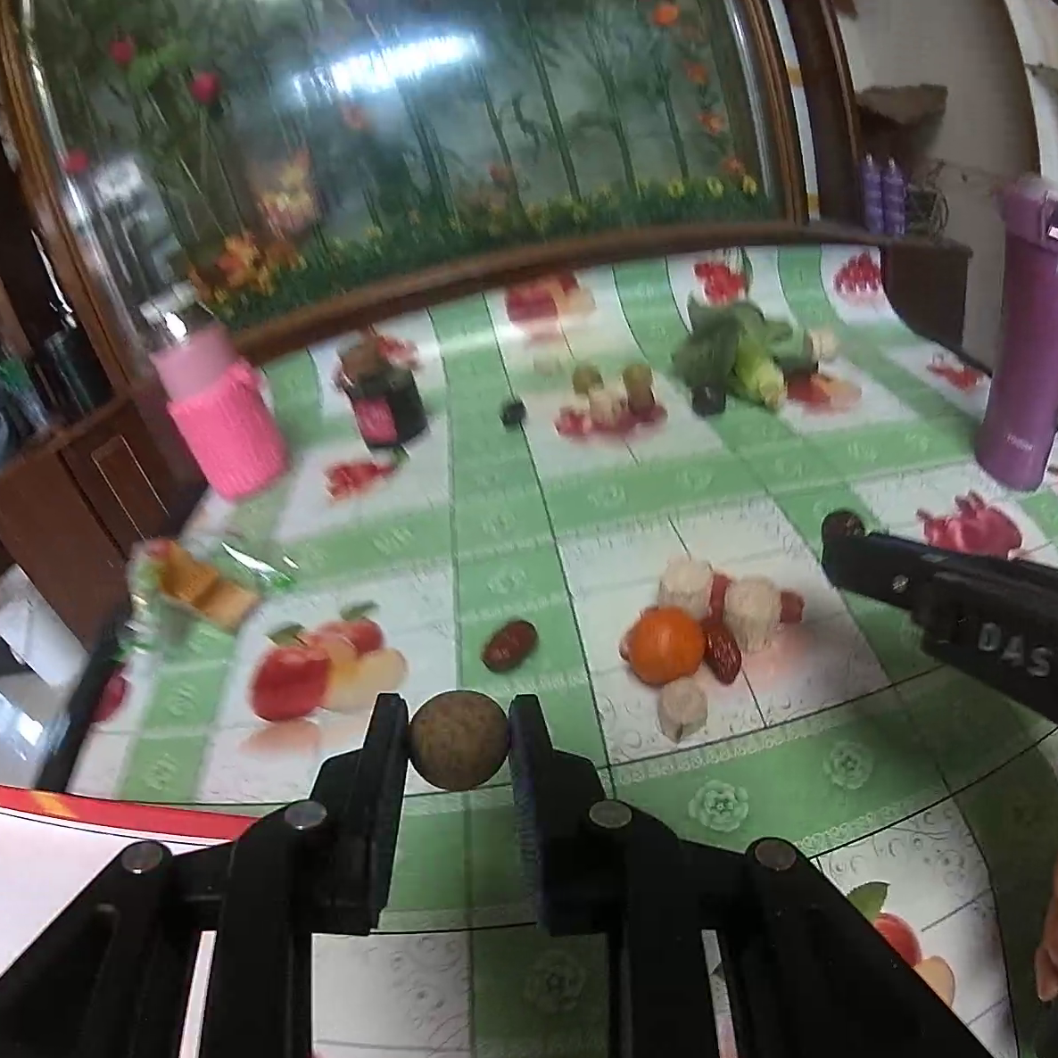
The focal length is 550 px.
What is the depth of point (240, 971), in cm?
4.5
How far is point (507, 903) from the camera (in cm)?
16.8
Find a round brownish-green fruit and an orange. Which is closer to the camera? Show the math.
Round brownish-green fruit: pixel (460, 727), depth ~ 10.7 cm
Orange: pixel (664, 647), depth ~ 20.6 cm
Compare the depths: 10.7 < 20.6
Closer to the camera: round brownish-green fruit
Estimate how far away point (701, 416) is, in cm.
37.2
